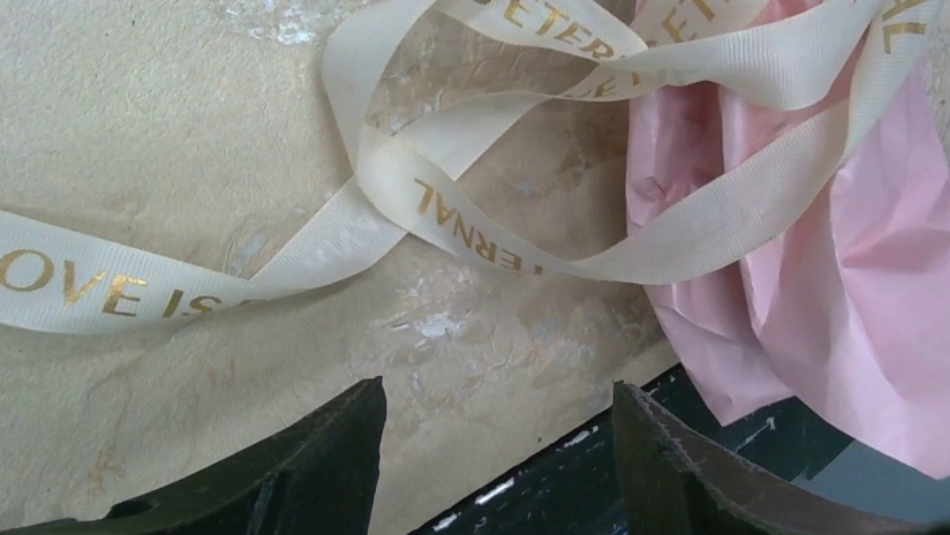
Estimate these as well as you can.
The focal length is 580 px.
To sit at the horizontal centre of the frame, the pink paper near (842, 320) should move left.
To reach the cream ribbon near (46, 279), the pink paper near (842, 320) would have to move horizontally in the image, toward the left.
